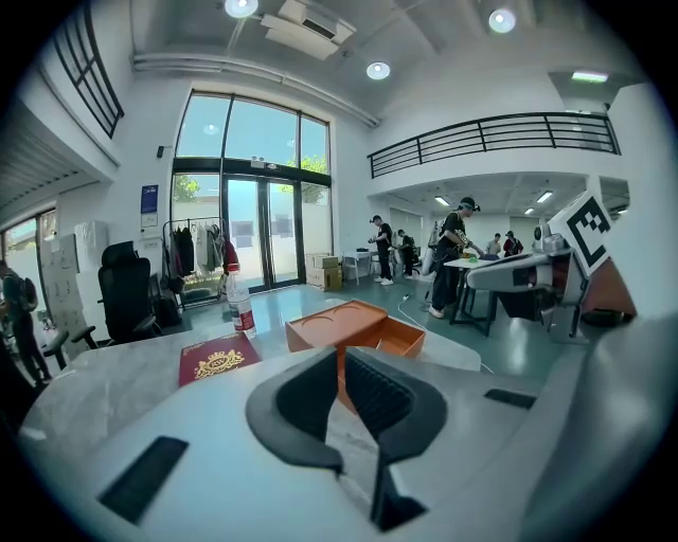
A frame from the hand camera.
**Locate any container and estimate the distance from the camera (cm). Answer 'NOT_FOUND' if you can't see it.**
(366, 323), 39 centimeters

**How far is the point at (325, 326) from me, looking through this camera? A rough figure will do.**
~38 centimeters

